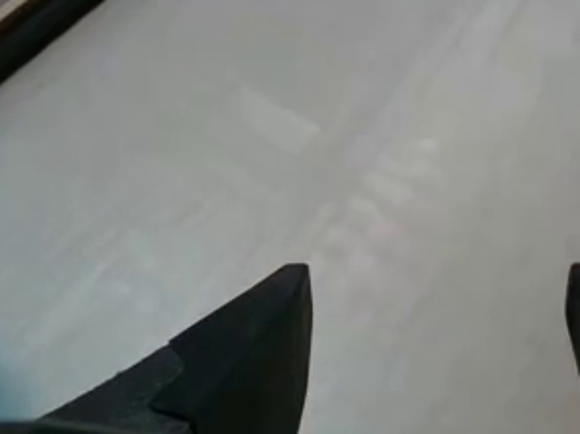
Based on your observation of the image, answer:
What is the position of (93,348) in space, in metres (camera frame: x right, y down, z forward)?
(-0.099, 0.067, 0.348)

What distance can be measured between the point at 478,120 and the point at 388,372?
17.7 centimetres

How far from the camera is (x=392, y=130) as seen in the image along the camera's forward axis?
1.327 ft

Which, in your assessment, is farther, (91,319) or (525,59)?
(525,59)

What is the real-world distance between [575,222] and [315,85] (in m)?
0.189

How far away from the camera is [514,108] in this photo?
412 mm

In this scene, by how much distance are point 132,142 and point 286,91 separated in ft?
0.328

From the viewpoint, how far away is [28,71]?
41.8 centimetres

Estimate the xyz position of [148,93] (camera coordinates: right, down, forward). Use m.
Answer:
(-0.087, -0.078, 0.413)

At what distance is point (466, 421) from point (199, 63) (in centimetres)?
27.3

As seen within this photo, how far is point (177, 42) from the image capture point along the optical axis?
1.405 feet

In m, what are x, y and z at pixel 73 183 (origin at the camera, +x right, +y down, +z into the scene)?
(-0.123, -0.020, 0.388)

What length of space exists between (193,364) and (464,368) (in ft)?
0.978

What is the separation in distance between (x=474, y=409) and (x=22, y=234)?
26.5 cm

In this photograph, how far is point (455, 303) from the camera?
1.179 feet

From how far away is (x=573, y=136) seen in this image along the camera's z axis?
1.325ft

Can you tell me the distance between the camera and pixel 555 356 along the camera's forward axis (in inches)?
13.61

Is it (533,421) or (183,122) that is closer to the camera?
(533,421)

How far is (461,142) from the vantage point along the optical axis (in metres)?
0.401

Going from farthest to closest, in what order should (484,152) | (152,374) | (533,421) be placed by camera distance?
(484,152), (533,421), (152,374)

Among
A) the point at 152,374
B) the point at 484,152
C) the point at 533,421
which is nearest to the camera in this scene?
the point at 152,374

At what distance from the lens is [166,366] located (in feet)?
0.241
